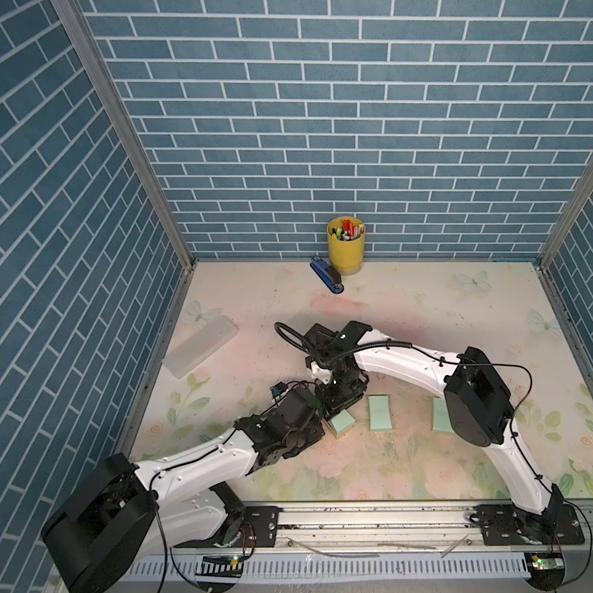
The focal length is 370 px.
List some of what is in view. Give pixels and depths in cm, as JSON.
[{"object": "middle green lid box", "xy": [380, 408], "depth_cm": 89.2}, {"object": "blue stapler", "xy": [326, 273], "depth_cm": 115.0}, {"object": "aluminium front rail", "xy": [320, 549], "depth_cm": 73.2}, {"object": "yellow pen cup", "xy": [348, 257], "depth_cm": 114.5}]
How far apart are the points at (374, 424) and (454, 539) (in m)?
0.269
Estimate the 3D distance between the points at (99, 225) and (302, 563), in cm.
83.1
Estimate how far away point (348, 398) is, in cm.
79.2
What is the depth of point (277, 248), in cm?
124.3
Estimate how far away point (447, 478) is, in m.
0.818
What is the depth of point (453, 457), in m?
0.847
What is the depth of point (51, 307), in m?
0.701
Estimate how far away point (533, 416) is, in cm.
90.8
